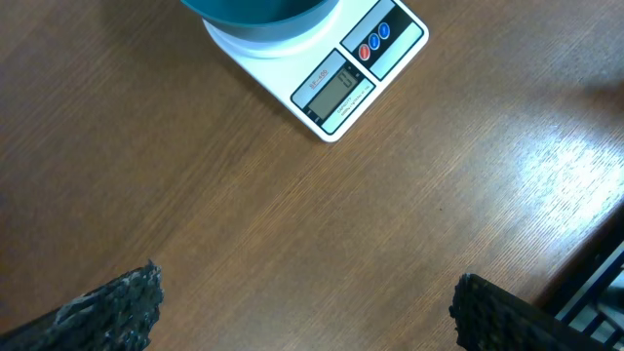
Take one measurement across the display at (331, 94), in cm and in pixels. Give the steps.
True span ~ 5.3 cm
Opposite edges: (314, 113), (351, 74)
Span in the image = sqrt((351 - 314)**2 + (113 - 74)**2) = 54 px
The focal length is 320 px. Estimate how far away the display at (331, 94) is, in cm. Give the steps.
Depth = focal length * true span / span in the image = 320 * 5.3 / 54 = 31.4 cm
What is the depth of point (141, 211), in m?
0.329
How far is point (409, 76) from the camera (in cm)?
32.6
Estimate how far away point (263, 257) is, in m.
0.322
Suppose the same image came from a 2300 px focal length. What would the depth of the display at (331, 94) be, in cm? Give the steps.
Depth = focal length * true span / span in the image = 2300 * 5.3 / 54 = 225.7 cm
